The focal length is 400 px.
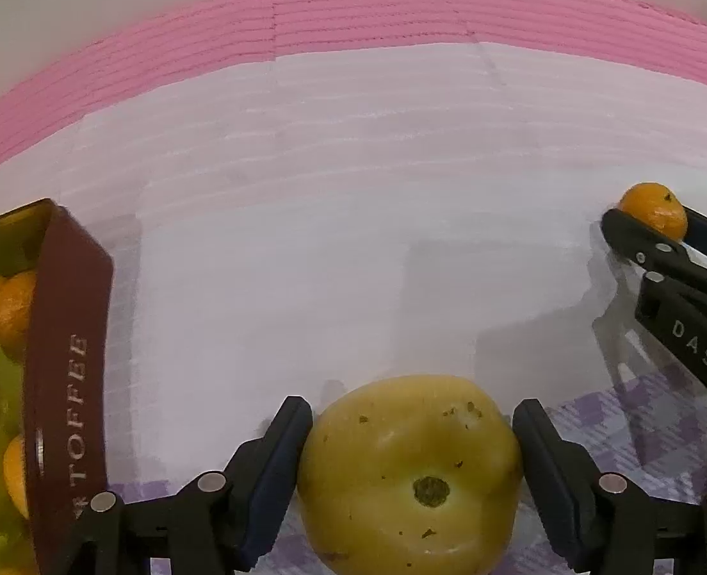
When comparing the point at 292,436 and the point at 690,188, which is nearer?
the point at 292,436

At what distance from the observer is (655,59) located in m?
0.255

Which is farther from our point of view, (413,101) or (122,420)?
(413,101)

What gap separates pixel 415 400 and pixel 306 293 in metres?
0.079

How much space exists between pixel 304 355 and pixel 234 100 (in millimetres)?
168

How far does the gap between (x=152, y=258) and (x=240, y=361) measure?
0.073 m

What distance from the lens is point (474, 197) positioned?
0.593 ft

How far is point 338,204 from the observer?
182mm

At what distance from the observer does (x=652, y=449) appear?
0.124 metres

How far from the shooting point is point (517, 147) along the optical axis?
0.196 metres

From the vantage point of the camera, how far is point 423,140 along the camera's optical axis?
7.79 inches

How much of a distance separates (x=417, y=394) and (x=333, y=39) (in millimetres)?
256

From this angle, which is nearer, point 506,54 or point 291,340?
point 291,340

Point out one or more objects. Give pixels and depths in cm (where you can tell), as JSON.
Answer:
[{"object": "tin", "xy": [67, 355]}, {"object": "apple", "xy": [410, 483], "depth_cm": 8.9}]

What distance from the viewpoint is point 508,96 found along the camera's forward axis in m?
0.215

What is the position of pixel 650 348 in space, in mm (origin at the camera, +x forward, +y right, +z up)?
(143, 137, -28)

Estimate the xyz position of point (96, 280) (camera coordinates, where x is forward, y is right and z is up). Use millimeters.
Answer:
(157, -122, 4)

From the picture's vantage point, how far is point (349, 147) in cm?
19.7
